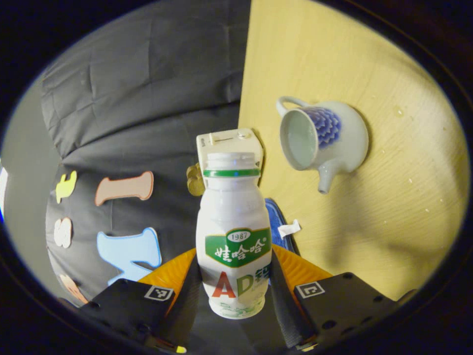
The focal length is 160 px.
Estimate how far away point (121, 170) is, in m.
0.647
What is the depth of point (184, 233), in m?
0.502
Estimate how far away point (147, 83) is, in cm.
49.5
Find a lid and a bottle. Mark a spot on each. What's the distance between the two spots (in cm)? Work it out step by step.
Lid: at (227, 164), depth ≈ 9.9 cm
Bottle: at (233, 240), depth ≈ 9.2 cm
Gap in the image plane ≈ 5.5 cm
Depth gap = 9.9 - 9.2 = 0.7 cm
Total distance = √(gap in the image plane² + depth gap²) = √(5.5² + 0.7²) = 5.5 cm
